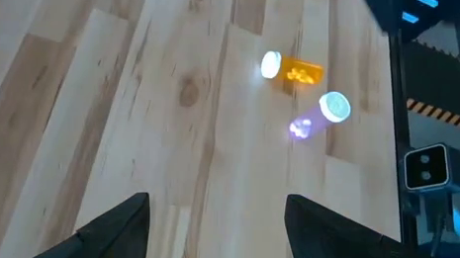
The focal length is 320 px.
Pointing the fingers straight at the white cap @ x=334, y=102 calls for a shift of 0.11 metres right and 0.00 metres up.
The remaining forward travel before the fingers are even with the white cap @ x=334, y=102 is 0.18 metres.
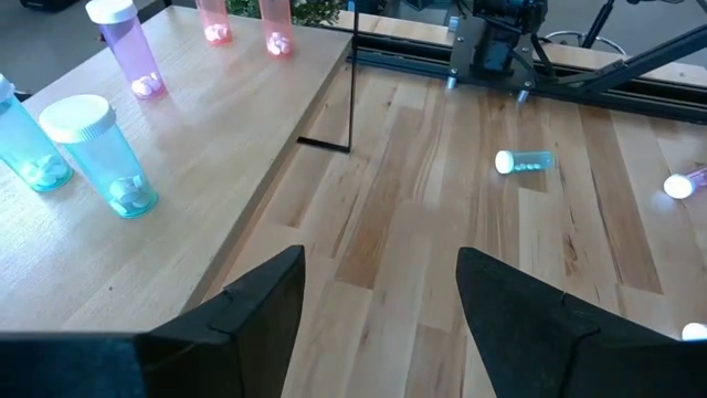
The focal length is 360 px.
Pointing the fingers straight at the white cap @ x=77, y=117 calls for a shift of 0.13 metres left and 0.04 metres up.
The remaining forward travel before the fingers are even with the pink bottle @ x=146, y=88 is 0.18 metres.
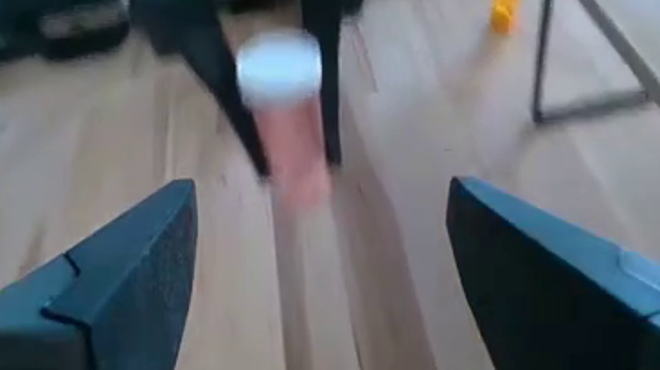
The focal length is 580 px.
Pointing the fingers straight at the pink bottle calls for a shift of 0.01 metres left and 0.00 metres up.
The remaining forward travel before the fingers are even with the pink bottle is 0.08 metres.
